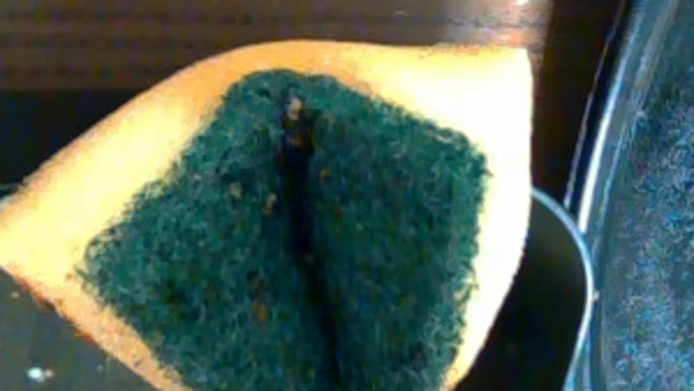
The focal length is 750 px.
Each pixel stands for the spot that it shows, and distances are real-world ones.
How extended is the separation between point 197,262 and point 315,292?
1.2 centimetres

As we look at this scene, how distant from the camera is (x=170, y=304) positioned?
0.07m

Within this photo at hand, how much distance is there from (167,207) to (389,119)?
0.02m

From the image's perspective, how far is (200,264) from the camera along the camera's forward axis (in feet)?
0.23

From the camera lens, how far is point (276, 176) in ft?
0.24

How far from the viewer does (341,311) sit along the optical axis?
0.07m

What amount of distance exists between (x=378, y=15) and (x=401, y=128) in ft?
0.18

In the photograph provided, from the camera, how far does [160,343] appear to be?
0.07 m

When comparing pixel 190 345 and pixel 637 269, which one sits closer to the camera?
pixel 190 345

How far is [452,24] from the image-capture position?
126 mm

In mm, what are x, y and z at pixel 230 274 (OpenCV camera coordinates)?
(-11, 7, 70)

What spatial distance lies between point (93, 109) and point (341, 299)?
0.196ft

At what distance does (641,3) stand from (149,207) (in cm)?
8.2

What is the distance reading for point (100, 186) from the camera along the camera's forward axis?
71 millimetres

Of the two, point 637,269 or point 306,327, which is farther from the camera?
point 637,269

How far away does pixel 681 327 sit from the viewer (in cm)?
17.4

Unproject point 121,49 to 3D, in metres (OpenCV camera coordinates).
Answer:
(-0.035, -0.023, 0.114)

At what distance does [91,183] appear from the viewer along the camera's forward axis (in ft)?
0.23

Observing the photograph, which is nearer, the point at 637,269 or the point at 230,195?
the point at 230,195

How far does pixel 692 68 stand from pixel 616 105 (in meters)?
0.03

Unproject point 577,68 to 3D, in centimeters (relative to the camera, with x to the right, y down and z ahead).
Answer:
(4.3, -2.4, 13.8)
